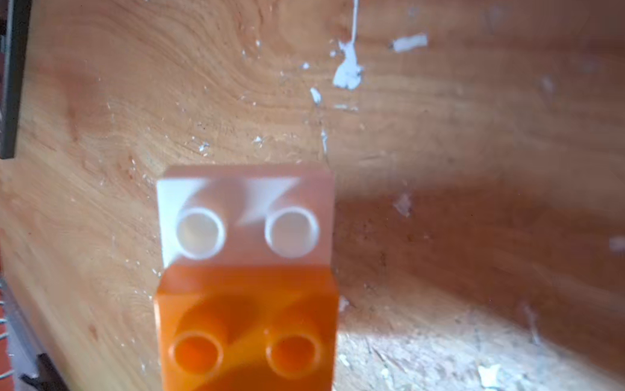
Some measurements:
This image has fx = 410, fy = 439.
> How far does the point at <378, 178> lie from the point of view of this shot? Use cm.
13.7 cm
> How far does the point at <102, 167> lie from the point of view of this shot? Use cm.
27.3 cm
> How far does the point at <53, 217> lie from the point of view of this shot? Use cm.
36.1 cm
> How far does the point at <491, 187> lie from the point of view of this shot? Use cm.
11.7 cm
> How far does the point at <572, 133> lie from the point of view of this shot? Use cm.
10.5 cm
> How far does the point at <347, 114> lie from the point of view of this shot? Use cm.
14.2 cm
> What's the distance to the point at <238, 372> from the camera position? Use cm.
7.0 cm
